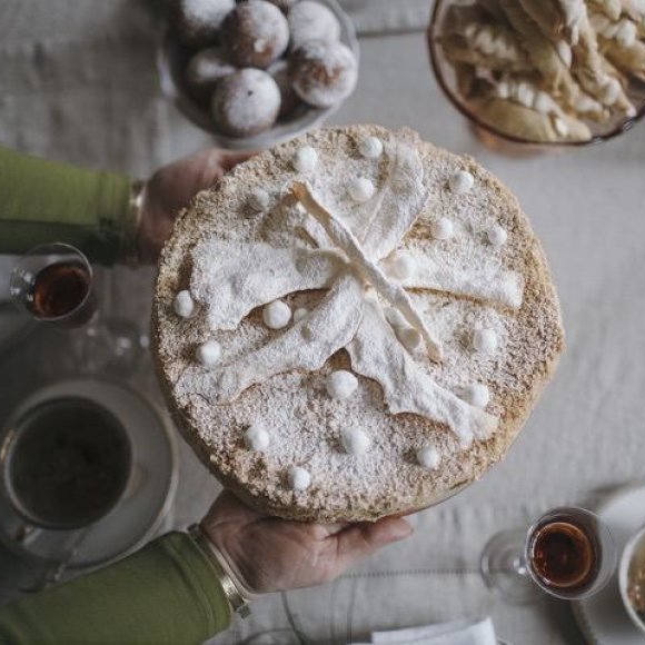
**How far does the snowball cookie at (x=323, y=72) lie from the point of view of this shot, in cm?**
Around 72.9 centimetres.

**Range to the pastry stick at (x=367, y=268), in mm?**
Around 583 millimetres.

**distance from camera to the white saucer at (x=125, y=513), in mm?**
Around 710 millimetres.

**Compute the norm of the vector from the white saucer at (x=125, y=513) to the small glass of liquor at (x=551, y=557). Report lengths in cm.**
Around 30.6 centimetres.

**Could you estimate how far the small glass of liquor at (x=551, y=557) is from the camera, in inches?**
Around 25.9 inches.

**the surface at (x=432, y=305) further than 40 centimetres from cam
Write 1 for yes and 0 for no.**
1

